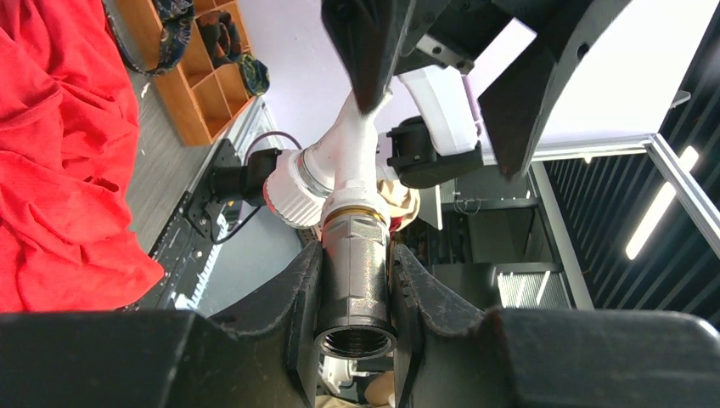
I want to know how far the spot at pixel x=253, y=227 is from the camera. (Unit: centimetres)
Around 80.6 cm
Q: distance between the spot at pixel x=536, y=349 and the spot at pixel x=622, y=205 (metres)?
Around 4.093 m
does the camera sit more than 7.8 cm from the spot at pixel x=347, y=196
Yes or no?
Yes
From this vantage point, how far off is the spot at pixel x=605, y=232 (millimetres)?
Around 3618 mm
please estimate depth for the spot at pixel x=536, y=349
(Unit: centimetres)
Around 3.2 cm
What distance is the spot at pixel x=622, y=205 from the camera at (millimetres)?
Around 3343 mm
